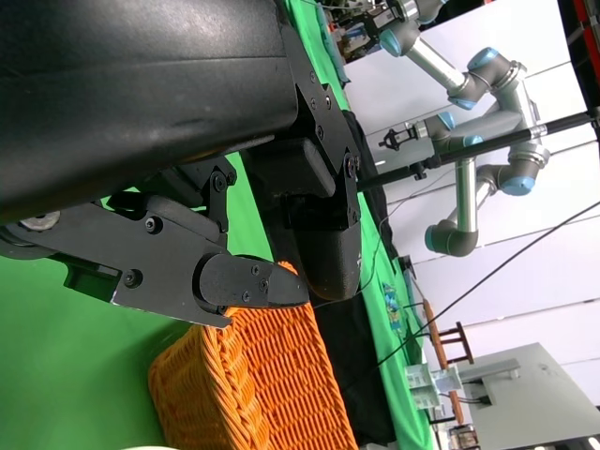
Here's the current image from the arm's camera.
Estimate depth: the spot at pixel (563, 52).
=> approximately 154.8 cm
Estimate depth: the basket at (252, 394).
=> approximately 36.4 cm
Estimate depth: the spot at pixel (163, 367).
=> approximately 25.2 cm
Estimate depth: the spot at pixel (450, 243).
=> approximately 137.6 cm
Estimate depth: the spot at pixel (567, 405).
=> approximately 107.9 cm
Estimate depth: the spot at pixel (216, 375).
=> approximately 21.2 cm
